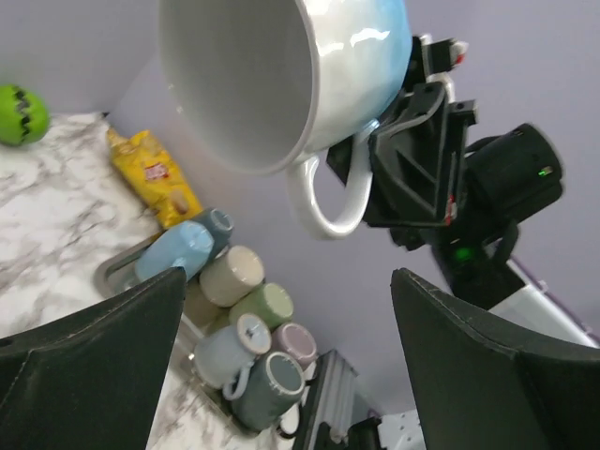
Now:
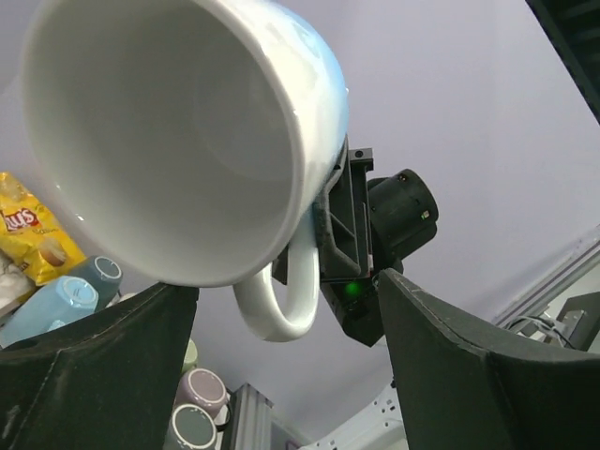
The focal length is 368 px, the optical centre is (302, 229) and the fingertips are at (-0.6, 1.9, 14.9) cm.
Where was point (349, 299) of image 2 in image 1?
[457, 262]
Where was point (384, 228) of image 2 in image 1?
[494, 187]
